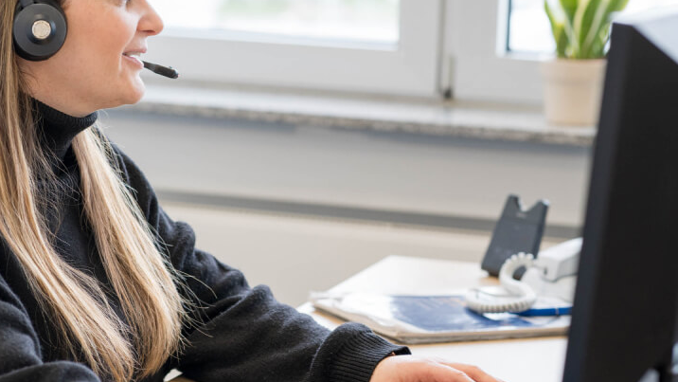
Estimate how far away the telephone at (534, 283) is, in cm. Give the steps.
Edge pixels: (465, 298), (577, 269)
Physical size across the line of sight ≈ 12.2 cm
Size in the image = √((577 - 465)² + (298 - 269)²) = 116 px
Focal length ≈ 2270 px
Distance from the camera = focal length · physical size / size in the image = 2270 · 12.2 / 116 = 238.7 cm
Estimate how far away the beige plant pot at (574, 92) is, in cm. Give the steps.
Edge pixels: (574, 59), (574, 127)
Physical size across the line of sight ≈ 8.3 cm
Size in the image = 127 - 59 = 68 px
Distance from the camera = focal length · physical size / size in the image = 2270 · 8.3 / 68 = 277.1 cm
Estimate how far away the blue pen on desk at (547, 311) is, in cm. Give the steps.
Edge pixels: (515, 314), (571, 310)
Physical size across the line of sight ≈ 5.7 cm
Size in the image = √((571 - 515)² + (314 - 310)²) = 56 px
Distance from the camera = focal length · physical size / size in the image = 2270 · 5.7 / 56 = 231.1 cm
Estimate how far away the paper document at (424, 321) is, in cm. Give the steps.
Edge pixels: (313, 306), (570, 309)
Physical size across the line of sight ≈ 25.9 cm
Size in the image = √((570 - 313)² + (309 - 306)²) = 257 px
Distance from the camera = focal length · physical size / size in the image = 2270 · 25.9 / 257 = 228.8 cm
